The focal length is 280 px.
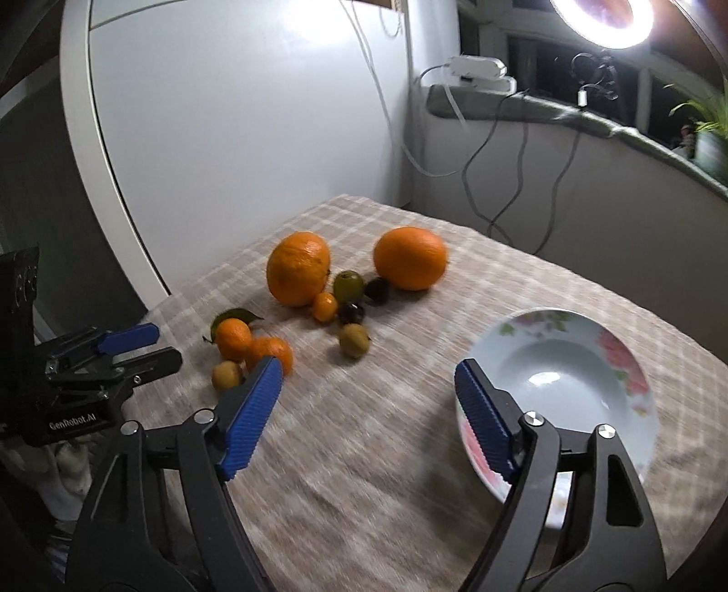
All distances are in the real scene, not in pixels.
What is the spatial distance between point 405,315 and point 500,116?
47.5 centimetres

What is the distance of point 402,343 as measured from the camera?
234 mm

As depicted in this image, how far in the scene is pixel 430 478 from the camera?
0.468 feet

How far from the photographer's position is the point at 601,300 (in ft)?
0.792

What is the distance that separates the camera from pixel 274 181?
15.68 inches

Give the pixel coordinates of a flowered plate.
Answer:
[632, 364]

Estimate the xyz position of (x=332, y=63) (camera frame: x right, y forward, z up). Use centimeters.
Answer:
(-5.9, 36.6, 38.7)

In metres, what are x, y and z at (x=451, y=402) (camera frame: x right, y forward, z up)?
(0.062, 0.187, -0.085)

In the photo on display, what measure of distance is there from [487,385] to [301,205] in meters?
0.440

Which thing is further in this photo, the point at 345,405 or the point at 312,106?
the point at 312,106

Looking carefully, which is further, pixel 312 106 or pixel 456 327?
pixel 312 106

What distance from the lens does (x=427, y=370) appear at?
0.212 m

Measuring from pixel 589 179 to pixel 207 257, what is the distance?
688 mm

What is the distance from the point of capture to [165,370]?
14.1 cm

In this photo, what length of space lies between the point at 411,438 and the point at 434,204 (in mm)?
621

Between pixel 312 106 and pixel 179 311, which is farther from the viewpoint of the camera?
pixel 312 106

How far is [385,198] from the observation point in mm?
645

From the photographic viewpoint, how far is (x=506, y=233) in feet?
1.899
